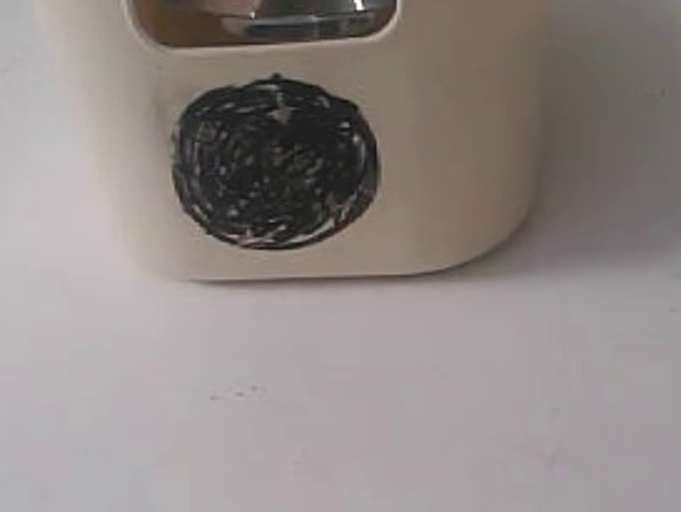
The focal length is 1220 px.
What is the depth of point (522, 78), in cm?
39.1
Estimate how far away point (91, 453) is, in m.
0.37
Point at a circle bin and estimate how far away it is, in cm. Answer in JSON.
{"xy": [295, 53], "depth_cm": 36.3}
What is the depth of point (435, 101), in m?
0.37
